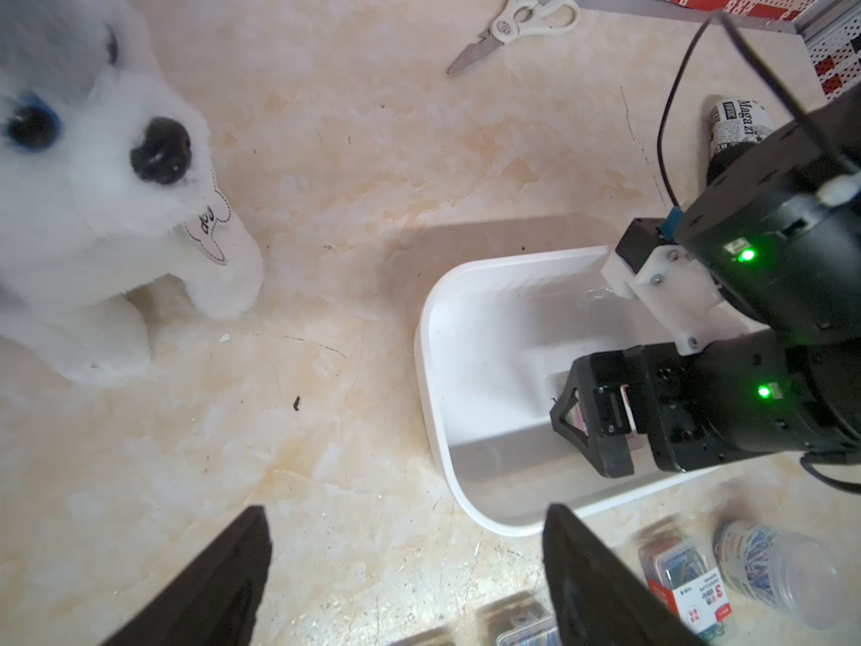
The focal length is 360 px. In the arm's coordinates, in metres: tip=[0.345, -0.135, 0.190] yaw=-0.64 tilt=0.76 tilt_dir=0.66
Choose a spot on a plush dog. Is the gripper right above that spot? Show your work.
Plush dog: at (51, 198)
Going straight down, the gripper lands at: (343, 458)
Offset right in the image ≈ -0.101 m
Offset up in the image ≈ 0.083 m
Image right, in the arm's axes = (cos(yaw), sin(yaw)) = (cos(-0.64), sin(-0.64)) = (0.802, -0.597)
Image up, in the arm's axes = (-sin(yaw), cos(yaw)) = (0.597, 0.802)
Move = offset right × image right + offset up × image up = -0.101 × (0.802, -0.597) + 0.083 × (0.597, 0.802) = (-0.031, 0.127) m
Target = tip + move = (0.345, -0.135) + (-0.031, 0.127) = (0.314, -0.008) m
Length of the move = √((-0.031)² + 0.127²) = 0.131 m
Lined up (within 0.02 m)? 0.131 ≥ 0.02, so no
